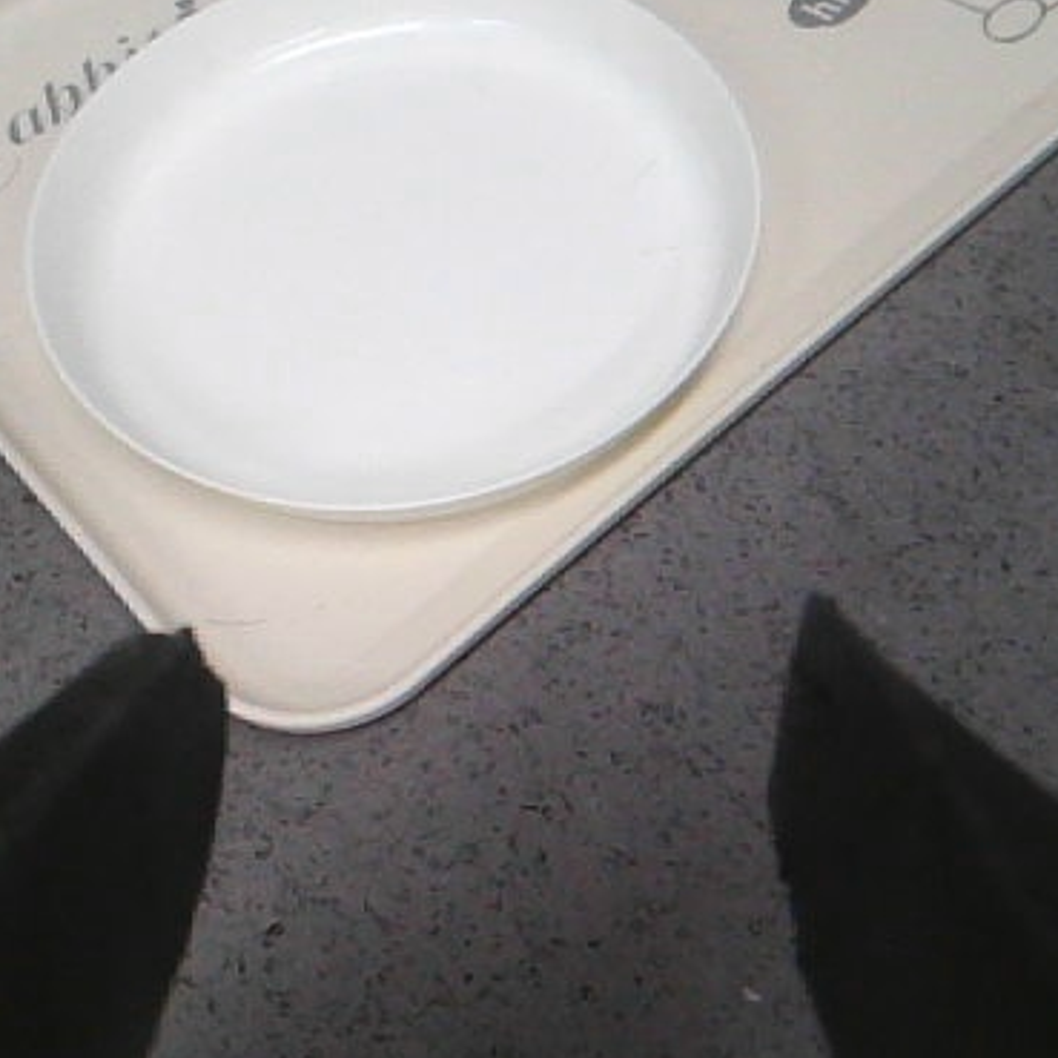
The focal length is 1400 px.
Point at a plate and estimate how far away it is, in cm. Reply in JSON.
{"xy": [402, 225], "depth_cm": 37.0}
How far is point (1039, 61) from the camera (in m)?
0.391
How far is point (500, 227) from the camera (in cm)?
36.7
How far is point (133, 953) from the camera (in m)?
0.101
